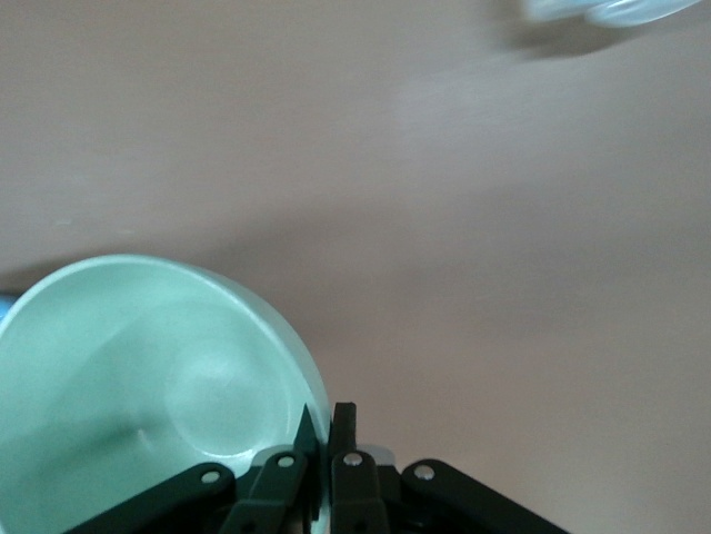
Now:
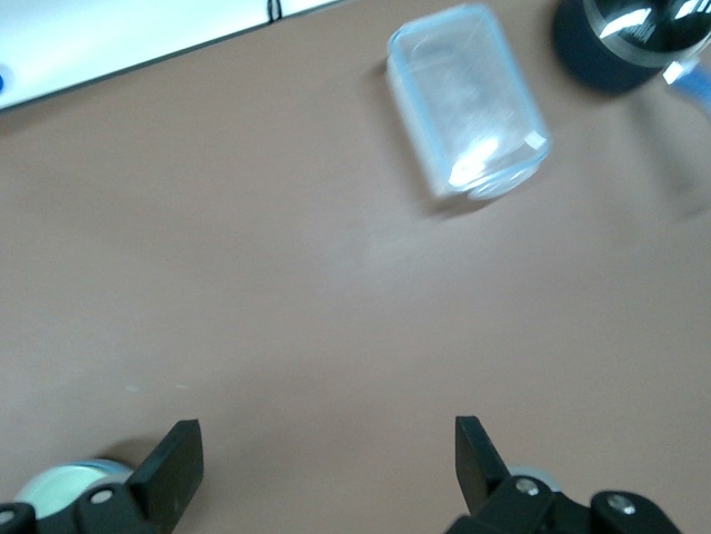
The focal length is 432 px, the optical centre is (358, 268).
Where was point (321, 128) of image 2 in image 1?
out of view
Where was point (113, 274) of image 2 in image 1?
[34, 58]
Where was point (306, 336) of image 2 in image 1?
[292, 199]
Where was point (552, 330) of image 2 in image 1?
[643, 262]
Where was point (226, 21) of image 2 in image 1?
out of view
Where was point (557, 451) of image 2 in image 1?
[591, 411]
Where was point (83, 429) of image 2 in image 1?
[7, 261]
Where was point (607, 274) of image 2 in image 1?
out of view
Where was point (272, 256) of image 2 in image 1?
[260, 72]
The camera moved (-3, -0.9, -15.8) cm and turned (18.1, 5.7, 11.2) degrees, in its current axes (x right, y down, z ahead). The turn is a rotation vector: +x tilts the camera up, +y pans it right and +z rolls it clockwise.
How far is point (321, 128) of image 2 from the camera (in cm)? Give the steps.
In image 1: out of view, so can't triangulate
Estimated depth: about 54.1 cm
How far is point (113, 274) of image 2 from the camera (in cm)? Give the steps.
In image 1: (34, 58)
Lens distortion: small
With the camera's turn undone = (34, 58) rotated by (-18.1, -5.7, -11.2) degrees = (-32, 266)
Shift in x = -32 - 113 = -145 px
Pixels from centre = -32 - 358 = -390 px
Depth = (focal length * move right - pixels from centre * move ahead) / shift = (432 * (-3) - (-390) * (-15.8)) / (-145) = (-1296 - 6162) / (-145) = -7458 / (-145) = 51.4 cm
